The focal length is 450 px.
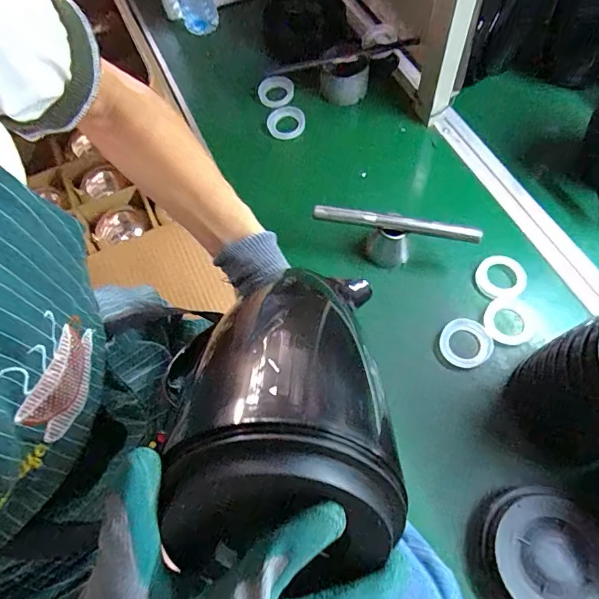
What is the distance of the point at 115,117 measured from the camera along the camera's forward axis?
1.242 feet

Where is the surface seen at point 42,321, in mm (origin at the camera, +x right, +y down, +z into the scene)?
(-160, 14, 278)

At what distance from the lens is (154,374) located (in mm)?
421

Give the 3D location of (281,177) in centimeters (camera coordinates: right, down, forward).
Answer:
(-3.2, -21.9, 79.7)

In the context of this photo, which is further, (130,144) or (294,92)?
(294,92)

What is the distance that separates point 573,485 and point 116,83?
0.570m

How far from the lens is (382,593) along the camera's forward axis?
0.690 ft

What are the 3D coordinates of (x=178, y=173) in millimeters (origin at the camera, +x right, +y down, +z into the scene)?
(-107, -111, 392)

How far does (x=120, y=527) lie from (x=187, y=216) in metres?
0.276

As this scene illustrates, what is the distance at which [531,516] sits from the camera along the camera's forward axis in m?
0.432

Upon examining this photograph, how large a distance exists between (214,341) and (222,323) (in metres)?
0.017

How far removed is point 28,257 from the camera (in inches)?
10.06

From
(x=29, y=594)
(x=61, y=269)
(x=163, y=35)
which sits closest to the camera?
(x=61, y=269)

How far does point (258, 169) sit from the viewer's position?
0.820m

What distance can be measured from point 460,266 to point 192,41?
0.679 metres

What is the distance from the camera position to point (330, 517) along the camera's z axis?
186mm

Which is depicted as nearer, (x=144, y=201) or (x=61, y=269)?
(x=61, y=269)

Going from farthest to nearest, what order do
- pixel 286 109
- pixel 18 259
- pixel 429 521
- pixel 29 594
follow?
1. pixel 286 109
2. pixel 429 521
3. pixel 29 594
4. pixel 18 259

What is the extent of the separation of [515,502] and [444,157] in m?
0.457

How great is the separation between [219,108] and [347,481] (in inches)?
31.13

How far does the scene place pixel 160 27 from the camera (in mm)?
838

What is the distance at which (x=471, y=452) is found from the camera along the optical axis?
492 millimetres

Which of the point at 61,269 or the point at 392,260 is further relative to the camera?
the point at 392,260
